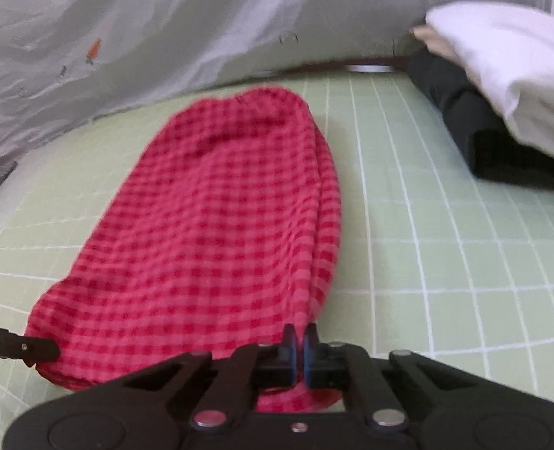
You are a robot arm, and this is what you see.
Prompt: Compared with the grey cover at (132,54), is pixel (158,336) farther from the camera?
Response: No

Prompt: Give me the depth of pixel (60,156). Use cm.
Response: About 53.1 cm

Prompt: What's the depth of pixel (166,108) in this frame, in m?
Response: About 0.541 m

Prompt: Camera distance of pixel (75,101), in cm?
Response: About 59.6 cm

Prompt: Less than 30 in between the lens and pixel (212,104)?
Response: Yes

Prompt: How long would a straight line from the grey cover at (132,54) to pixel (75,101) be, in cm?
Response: About 22.3 cm

